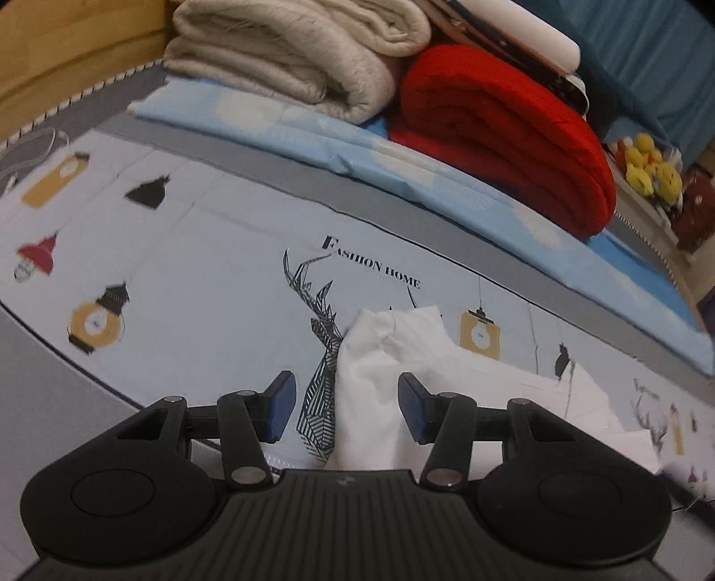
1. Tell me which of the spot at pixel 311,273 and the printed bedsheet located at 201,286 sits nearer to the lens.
the printed bedsheet located at 201,286
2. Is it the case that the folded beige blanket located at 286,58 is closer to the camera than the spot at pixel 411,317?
no
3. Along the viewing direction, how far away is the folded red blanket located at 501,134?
0.535 metres
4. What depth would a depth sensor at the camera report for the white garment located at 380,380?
0.298 metres
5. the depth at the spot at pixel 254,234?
0.366 metres
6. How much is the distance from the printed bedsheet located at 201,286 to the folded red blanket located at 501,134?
0.580 metres
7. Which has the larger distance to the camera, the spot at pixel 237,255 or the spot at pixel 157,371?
the spot at pixel 237,255
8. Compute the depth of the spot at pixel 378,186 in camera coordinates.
0.497 metres
